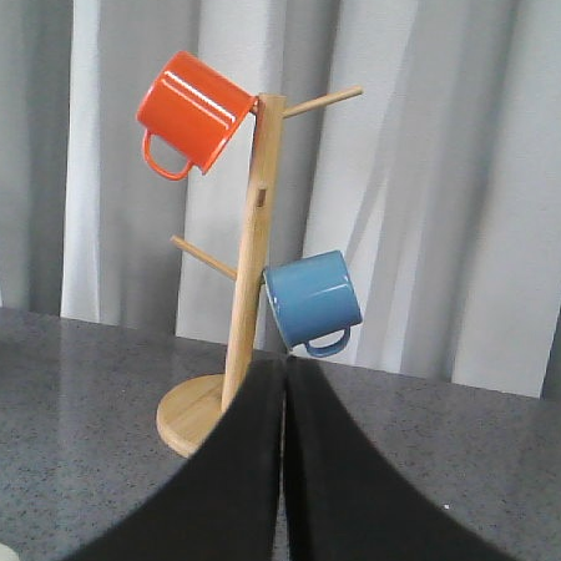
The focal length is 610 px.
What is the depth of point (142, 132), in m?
0.661
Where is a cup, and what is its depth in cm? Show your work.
Location: (309, 289)
Edges: (274, 318), (354, 296)
Size in pixels = √((354 - 274)² + (318 - 296)²) = 83 px
Physical size ≈ 6.7 cm
Depth = focal length × physical size / size in pixels = 610 × 6.7 / 83 = 49.2 cm
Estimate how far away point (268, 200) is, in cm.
49.1
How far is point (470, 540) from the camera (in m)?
0.062
